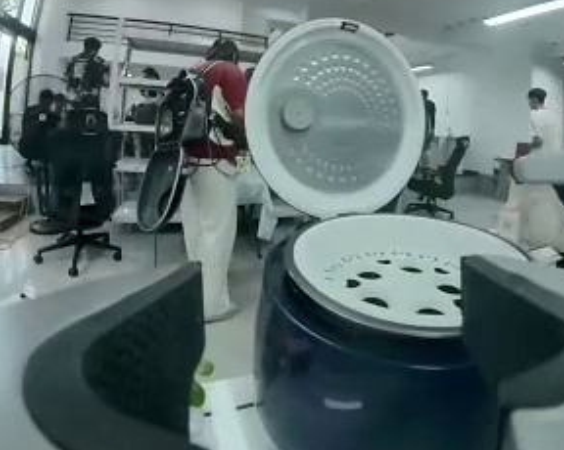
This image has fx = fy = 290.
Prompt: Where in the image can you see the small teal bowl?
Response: No small teal bowl in this image

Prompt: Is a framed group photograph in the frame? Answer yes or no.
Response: No

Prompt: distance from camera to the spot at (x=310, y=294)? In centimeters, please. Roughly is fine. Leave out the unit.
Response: 22

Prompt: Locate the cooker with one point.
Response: (x=371, y=392)

